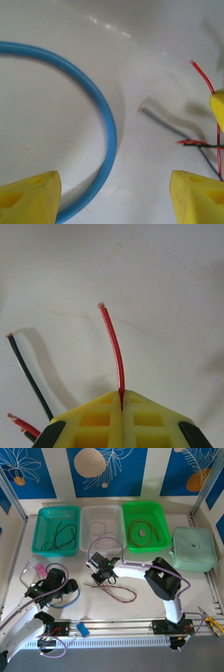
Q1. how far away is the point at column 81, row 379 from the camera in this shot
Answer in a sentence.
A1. It's 11.6 cm away.

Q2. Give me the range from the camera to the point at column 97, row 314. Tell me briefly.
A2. Approximately 11.4 cm.

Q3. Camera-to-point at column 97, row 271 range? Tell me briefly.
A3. Around 11.3 cm.

